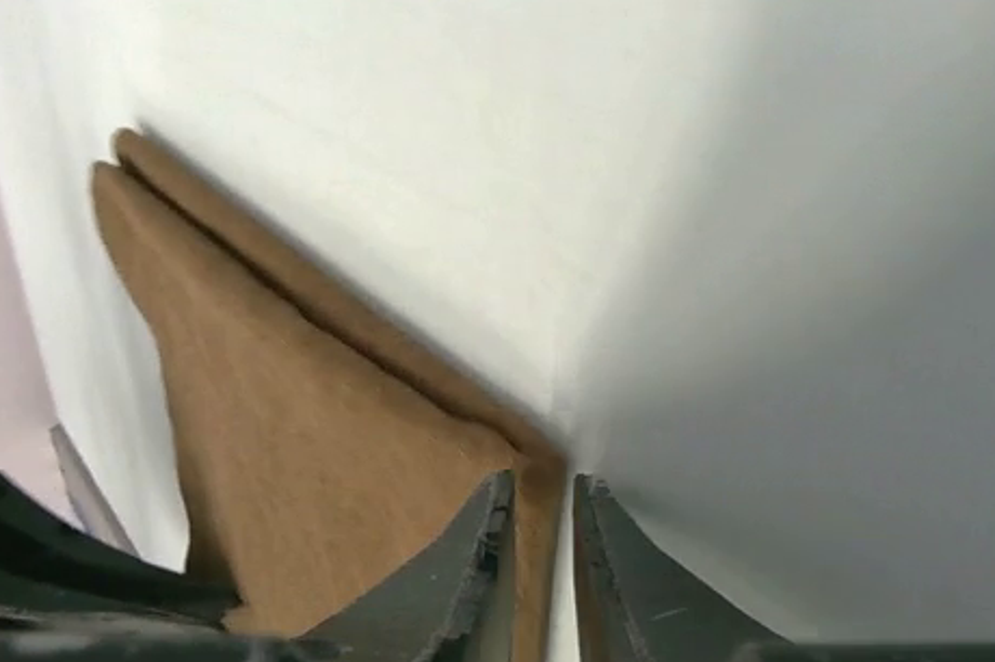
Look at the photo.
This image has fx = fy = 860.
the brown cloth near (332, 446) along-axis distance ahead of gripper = 5 cm
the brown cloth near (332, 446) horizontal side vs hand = left
